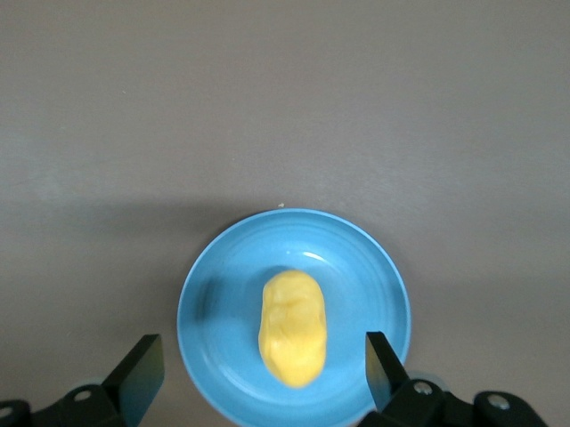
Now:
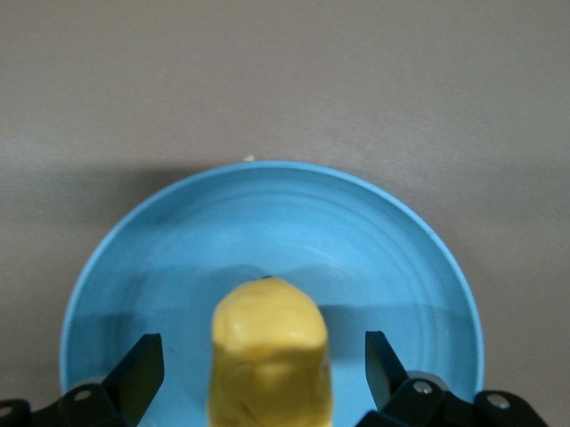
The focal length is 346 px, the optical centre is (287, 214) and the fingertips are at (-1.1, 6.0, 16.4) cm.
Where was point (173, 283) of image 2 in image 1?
[236, 274]
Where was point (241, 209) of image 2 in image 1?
[276, 233]
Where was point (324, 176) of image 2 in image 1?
[323, 216]
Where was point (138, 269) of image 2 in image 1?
[218, 266]
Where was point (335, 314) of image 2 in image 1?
[327, 291]
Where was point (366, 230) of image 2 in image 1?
[346, 246]
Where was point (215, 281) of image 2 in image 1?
[261, 273]
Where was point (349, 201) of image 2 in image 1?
[337, 230]
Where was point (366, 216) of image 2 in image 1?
[346, 238]
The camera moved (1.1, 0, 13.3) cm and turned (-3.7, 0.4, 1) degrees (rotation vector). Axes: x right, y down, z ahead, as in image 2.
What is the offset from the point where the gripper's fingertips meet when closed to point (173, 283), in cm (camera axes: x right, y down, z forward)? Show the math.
Match in image 1: (236, 274)
Lens distortion: small
Corrected for the turn = (236, 274) rotated by (3.7, -0.4, -1) degrees = (235, 252)
Parallax in x = 235 - 173 = 62 px
Pixels from centre = 235 - 287 = -52 px
Depth = (focal length * move right - pixels from centre * move ahead) / parallax = (346 * 1.1 - (-52) * 13.3) / 62 = (380.6 - (-691.6)) / 62 = 1072.2 / 62 = 17.3 cm
Right of the camera = (x - centre x) * depth / focal length = (173 - 287) * 17.3 / 346 = -5.7 cm
Down from the camera = (y - centre y) * depth / focal length = (283 - 214) * 17.3 / 346 = 3.5 cm
From the fingertips = (right, down, depth) - fingertips = (-5.7, 3.5, 17.3) - (-1.1, 6.0, 16.4) = (-4.6, -2.5, 0.9) cm
Between the fingers? no
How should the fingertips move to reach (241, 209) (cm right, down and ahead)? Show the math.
Match in image 1: (276, 233)
Lens distortion: small
Corrected for the turn = (276, 233) rotated by (3.7, -0.4, -1) degrees = (274, 211)
Parallax in x = 274 - 241 = 33 px
Pixels from centre = 274 - 287 = -13 px
Depth = (focal length * move right - pixels from centre * move ahead) / parallax = (346 * 1.1 - (-13) * 13.3) / 33 = (380.6 - (-172.9)) / 33 = 553.5 / 33 = 16.8 cm
Right of the camera = (x - centre x) * depth / focal length = (241 - 287) * 16.8 / 346 = -2.2 cm
Down from the camera = (y - centre y) * depth / focal length = (209 - 214) * 16.8 / 346 = -0.2 cm
From the fingertips = (right, down, depth) - fingertips = (-2.2, -0.2, 16.8) - (-1.1, 6.0, 16.4) = (-1.1, -6.2, 0.4) cm
Between the fingers? no
